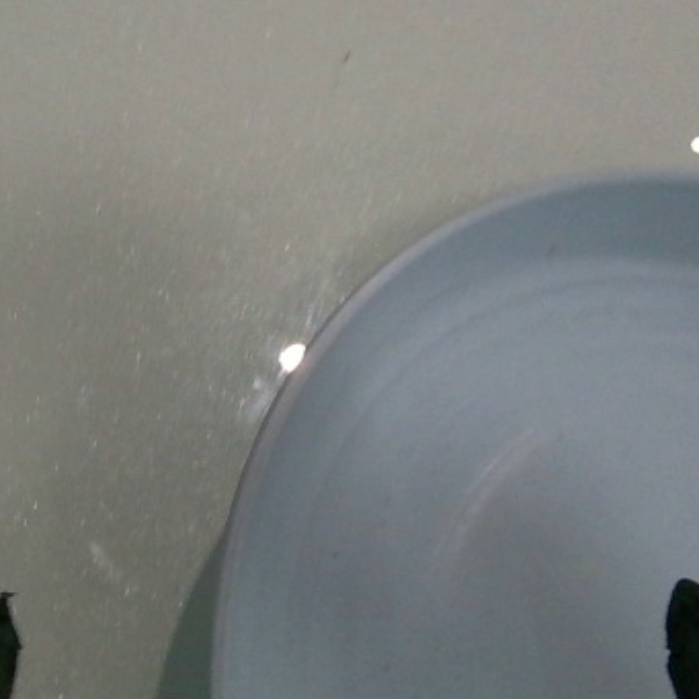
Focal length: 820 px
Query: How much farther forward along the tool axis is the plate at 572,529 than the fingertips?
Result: 52 millimetres more.
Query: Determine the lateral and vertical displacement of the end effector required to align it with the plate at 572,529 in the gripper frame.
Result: Go 57 millimetres to the right and 31 millimetres down.
